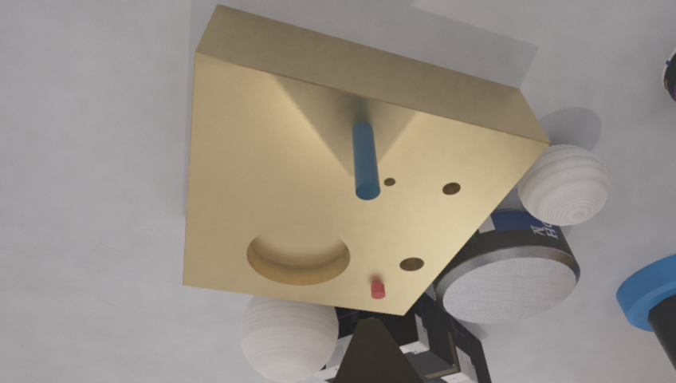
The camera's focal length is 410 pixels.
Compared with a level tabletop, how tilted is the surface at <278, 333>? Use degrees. 62
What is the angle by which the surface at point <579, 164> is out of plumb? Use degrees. 16
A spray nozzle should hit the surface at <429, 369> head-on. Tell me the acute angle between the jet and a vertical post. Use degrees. 0
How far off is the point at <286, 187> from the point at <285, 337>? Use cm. 12
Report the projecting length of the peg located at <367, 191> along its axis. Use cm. 3
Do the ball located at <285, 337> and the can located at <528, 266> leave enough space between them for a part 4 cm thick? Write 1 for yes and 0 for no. 1
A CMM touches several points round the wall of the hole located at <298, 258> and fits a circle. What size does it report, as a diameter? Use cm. 5
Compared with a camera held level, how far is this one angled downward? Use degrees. 44
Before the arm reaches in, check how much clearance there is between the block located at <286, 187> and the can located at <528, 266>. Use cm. 1
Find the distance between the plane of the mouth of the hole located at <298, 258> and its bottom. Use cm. 1
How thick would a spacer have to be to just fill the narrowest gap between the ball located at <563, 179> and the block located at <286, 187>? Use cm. 2
